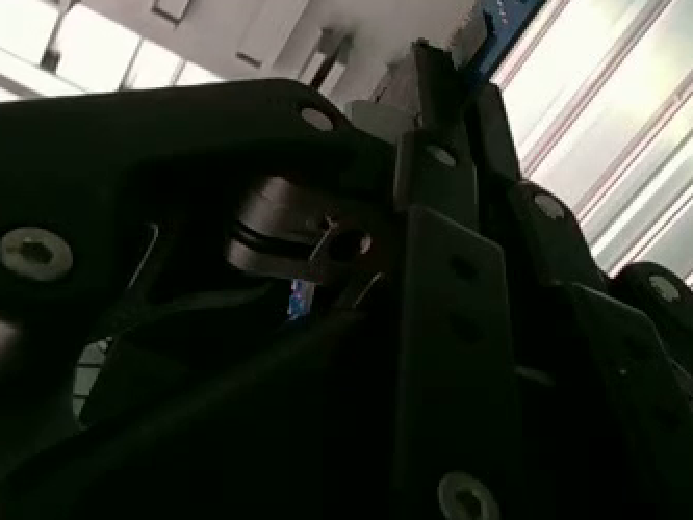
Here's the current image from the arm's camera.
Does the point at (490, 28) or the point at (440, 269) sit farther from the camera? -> The point at (490, 28) is the more distant one.
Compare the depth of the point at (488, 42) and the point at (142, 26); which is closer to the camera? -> The point at (488, 42).
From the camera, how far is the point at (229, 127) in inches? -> The point at (229, 127) sits about 4.0 in away.
